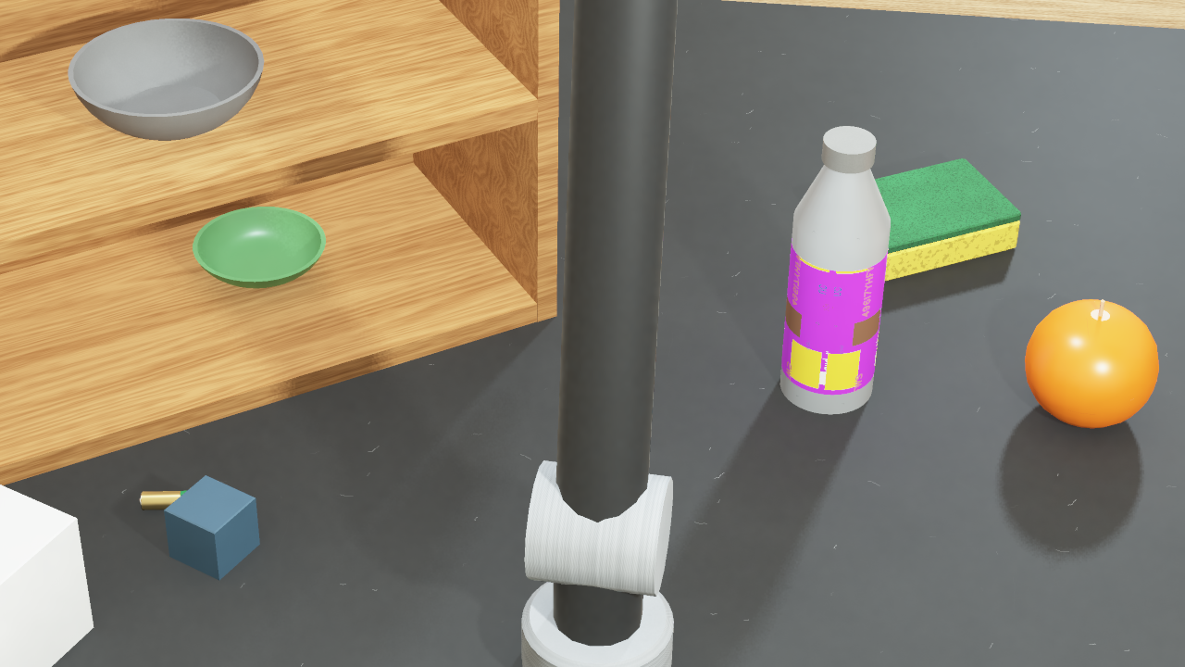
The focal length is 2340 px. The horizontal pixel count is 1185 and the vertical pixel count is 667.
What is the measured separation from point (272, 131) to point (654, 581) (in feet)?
1.23

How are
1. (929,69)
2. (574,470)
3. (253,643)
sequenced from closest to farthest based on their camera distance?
(574,470)
(253,643)
(929,69)

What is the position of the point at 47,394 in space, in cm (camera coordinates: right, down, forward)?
(-32.4, 3.6, 139.1)

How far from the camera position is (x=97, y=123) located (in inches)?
53.26

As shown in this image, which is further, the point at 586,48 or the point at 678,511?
the point at 678,511

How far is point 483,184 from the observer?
149.6cm

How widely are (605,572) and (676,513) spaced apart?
0.18 m

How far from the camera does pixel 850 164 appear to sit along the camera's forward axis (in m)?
1.32

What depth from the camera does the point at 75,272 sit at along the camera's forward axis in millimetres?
1490

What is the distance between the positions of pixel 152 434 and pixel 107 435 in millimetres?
28

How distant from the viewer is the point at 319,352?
142.8cm

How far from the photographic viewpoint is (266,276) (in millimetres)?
1483

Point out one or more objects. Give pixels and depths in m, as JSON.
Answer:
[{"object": "bowl", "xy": [167, 77], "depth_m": 1.382}, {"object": "bottle", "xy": [836, 280], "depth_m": 1.350}]

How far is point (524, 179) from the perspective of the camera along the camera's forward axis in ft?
4.70

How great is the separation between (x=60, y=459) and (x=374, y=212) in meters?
0.30

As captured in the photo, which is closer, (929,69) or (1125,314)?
(1125,314)

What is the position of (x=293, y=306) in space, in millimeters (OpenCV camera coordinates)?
(-187, -17, 1465)

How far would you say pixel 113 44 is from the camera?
1.37 metres
